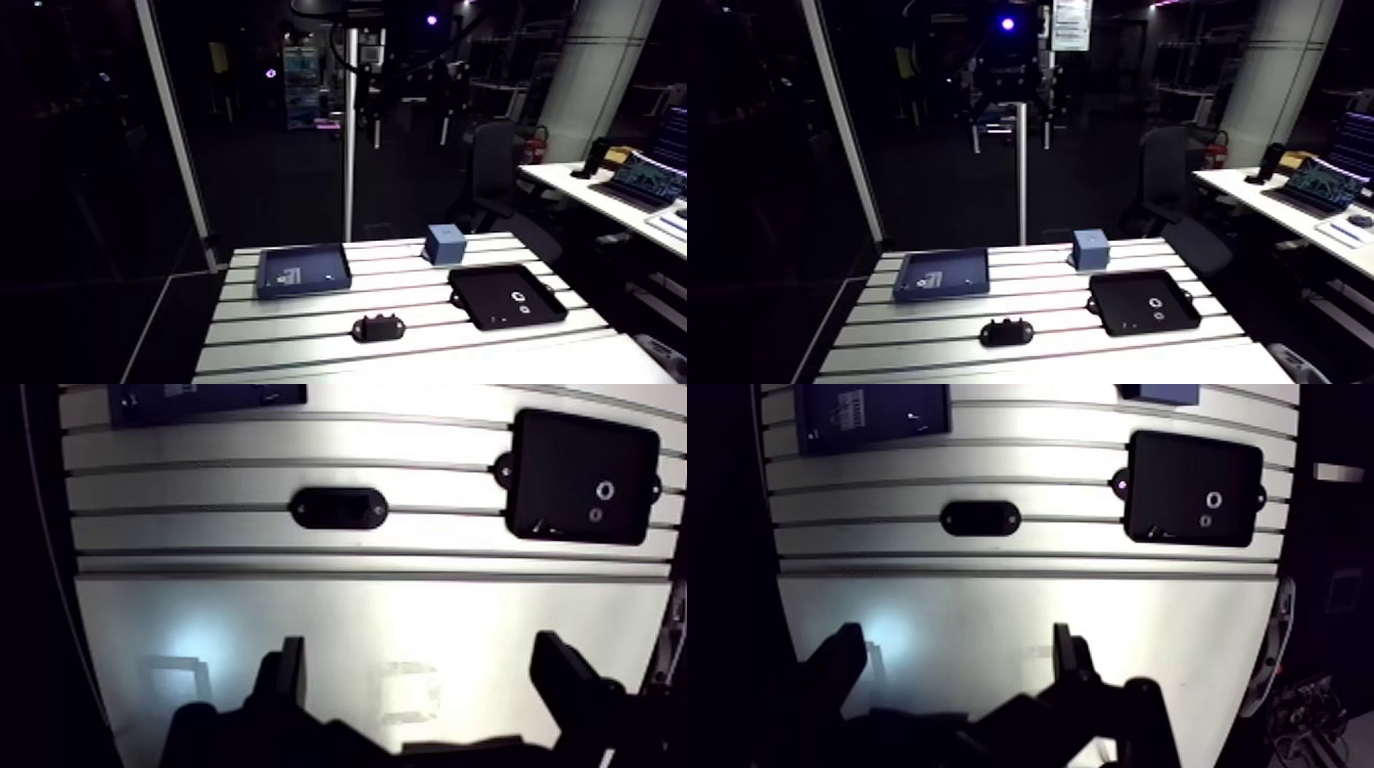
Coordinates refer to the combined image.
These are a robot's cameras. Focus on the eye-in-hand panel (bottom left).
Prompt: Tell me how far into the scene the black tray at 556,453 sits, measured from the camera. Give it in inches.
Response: 19.3in

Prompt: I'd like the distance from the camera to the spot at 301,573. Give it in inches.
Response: 20.9in

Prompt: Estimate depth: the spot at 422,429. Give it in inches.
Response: 19.0in

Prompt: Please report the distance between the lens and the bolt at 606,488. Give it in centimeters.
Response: 50.5cm

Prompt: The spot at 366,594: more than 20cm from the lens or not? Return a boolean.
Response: True

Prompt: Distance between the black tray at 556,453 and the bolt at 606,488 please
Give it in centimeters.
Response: 8.6cm

